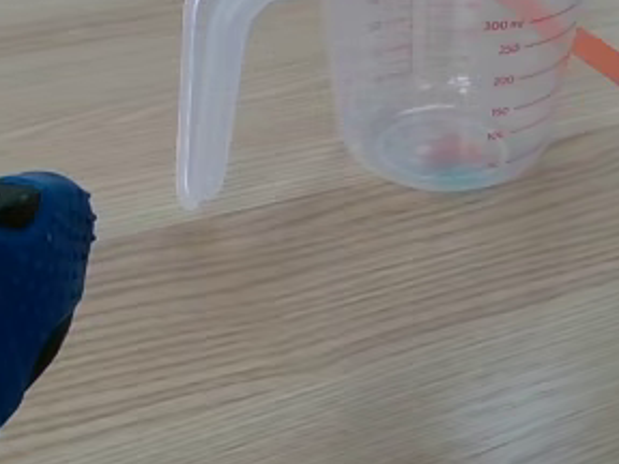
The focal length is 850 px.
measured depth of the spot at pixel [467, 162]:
27.6 cm.
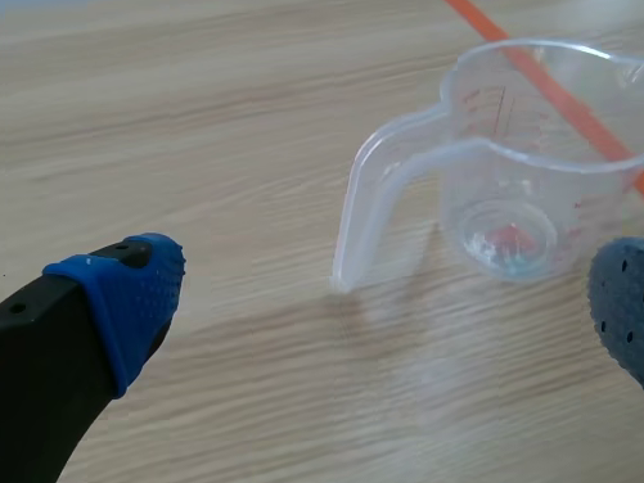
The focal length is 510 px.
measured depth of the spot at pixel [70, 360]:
8.0 cm.
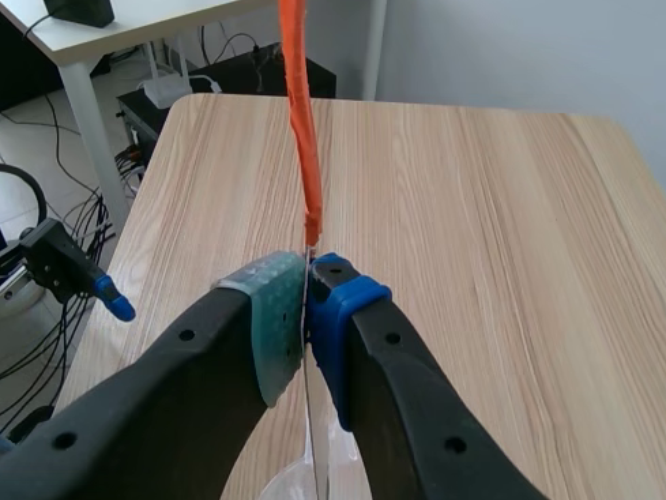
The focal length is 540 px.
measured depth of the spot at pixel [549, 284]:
51.2 cm.
